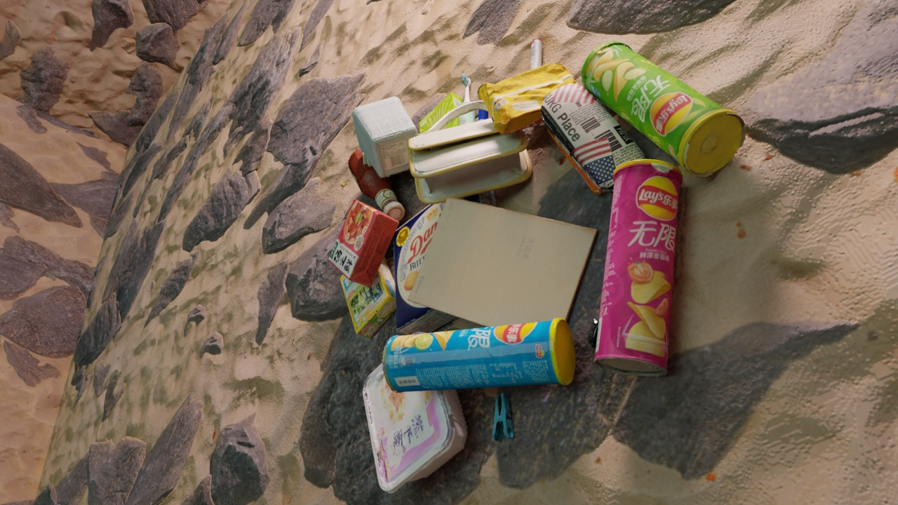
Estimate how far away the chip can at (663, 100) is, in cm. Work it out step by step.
Opposite edges: (589, 55), (733, 157)
True span across the line of sight ≈ 19.7 cm
Span in the image = √((733 - 589)² + (157 - 55)²) = 176 px
Focal length ≈ 640 px
Distance from the camera = focal length · true span / span in the image = 640 · 19.7 / 176 = 71.6 cm
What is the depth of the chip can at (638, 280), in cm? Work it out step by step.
Opposite edges: (646, 158), (629, 373)
True span across the line of sight ≈ 21.8 cm
Span in the image = √((646 - 629)² + (373 - 158)²) = 216 px
Distance from the camera = focal length · true span / span in the image = 640 · 21.8 / 216 = 64.6 cm
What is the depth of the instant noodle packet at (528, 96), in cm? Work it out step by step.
Opposite edges: (488, 110), (576, 81)
True span across the line of sight ≈ 12.3 cm
Span in the image = √((576 - 488)² + (110 - 81)²) = 93 px
Distance from the camera = focal length · true span / span in the image = 640 · 12.3 / 93 = 84.6 cm
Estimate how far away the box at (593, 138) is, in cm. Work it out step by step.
Opposite edges: (542, 101), (613, 185)
True span across the line of sight ≈ 13.0 cm
Span in the image = √((613 - 542)² + (185 - 101)²) = 110 px
Distance from the camera = focal length · true span / span in the image = 640 · 13.0 / 110 = 75.6 cm
